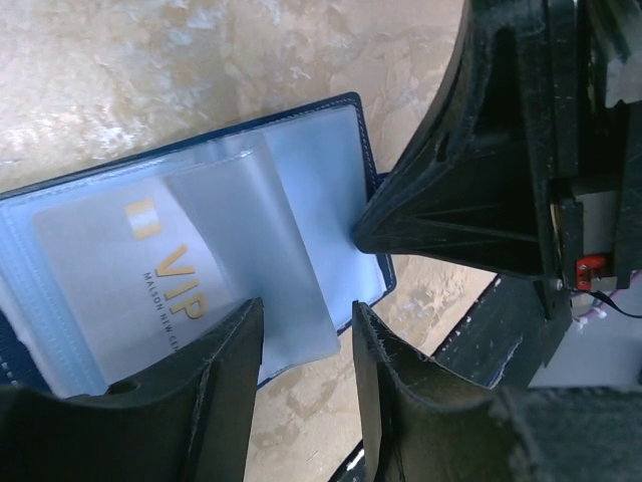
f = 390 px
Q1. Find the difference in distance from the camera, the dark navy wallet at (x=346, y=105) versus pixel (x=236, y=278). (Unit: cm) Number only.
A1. 2.5

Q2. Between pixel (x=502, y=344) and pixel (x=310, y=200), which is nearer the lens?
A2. pixel (x=310, y=200)

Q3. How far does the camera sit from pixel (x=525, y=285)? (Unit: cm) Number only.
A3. 31.3

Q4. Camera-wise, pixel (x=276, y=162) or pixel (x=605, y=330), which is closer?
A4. pixel (x=276, y=162)

